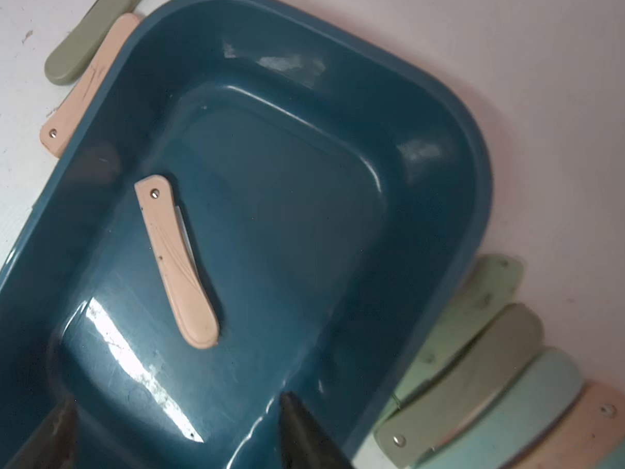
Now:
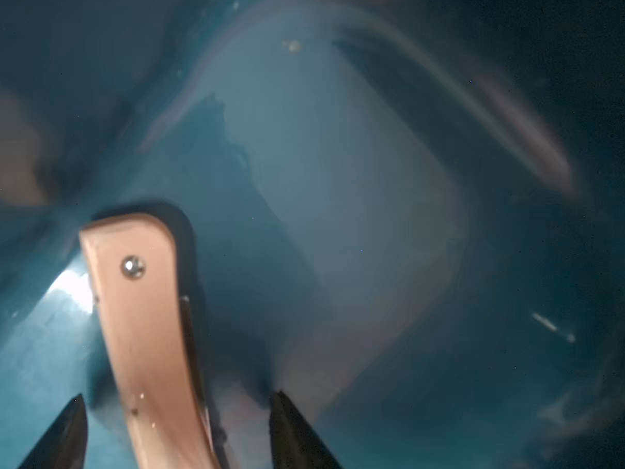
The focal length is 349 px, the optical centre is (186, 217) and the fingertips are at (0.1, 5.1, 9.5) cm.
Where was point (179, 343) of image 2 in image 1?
[176, 226]
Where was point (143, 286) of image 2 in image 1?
[160, 201]
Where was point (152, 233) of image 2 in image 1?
[159, 177]
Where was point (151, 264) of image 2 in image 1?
[161, 191]
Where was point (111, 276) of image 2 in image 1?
[146, 198]
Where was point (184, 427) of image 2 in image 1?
[183, 264]
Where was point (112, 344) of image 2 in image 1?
[149, 227]
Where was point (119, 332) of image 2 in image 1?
[151, 222]
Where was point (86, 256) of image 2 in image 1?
[137, 192]
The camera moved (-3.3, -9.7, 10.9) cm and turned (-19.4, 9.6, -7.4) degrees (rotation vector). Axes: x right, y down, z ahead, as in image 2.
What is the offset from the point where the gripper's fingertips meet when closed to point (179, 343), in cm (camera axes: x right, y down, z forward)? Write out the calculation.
Match in image 1: (176, 226)
Lens distortion: small
Corrected for the turn = (176, 226) rotated by (19.4, -9.6, 7.4) degrees = (121, 98)
Parallax in y = 98 − 343 = -245 px
Pixels from centre = 98 − 217 = -119 px
Depth = (focal length × move down − pixels from centre × move ahead) / parallax = (349 × (-9.7) − (-119) × 10.9) / (-245) = (-3385.3 − (-1297.1)) / (-245) = -2088.2 / (-245) = 8.5 cm
Right of the camera ≈ -0.2 cm
Down from the camera ≈ 2.9 cm
Offset = (right, down, depth) − fingertips = (-0.2, 2.9, 8.5) − (0.1, 5.1, 9.5) = (-0.3, -2.2, -1.0) cm
Would the fingertips close on that exact spot? no
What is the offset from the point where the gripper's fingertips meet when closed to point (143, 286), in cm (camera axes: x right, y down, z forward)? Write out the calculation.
Match in image 1: (160, 201)
Lens distortion: small
Corrected for the turn = (160, 201) rotated by (19.4, -9.6, 7.4) degrees = (106, 66)
Parallax in y = 66 − 286 = -220 px
Pixels from centre = 66 − 217 = -151 px
Depth = (focal length × move down − pixels from centre × move ahead) / parallax = (349 × (-9.7) − (-151) × 10.9) / (-220) = (-3385.3 − (-1645.9)) / (-220) = -1739.4 / (-220) = 7.9 cm
Right of the camera = (x − centre x) × depth / focal length = (143 − 186) × 7.9 / 349 = -1.0 cm
Down from the camera = (y − centre y) × depth / focal length = (286 − 217) × 7.9 / 349 = 1.6 cm
Offset = (right, down, depth) − fingertips = (-1.0, 1.6, 7.9) − (0.1, 5.1, 9.5) = (-1.1, -3.5, -1.6) cm
Would the fingertips close on that exact spot? no
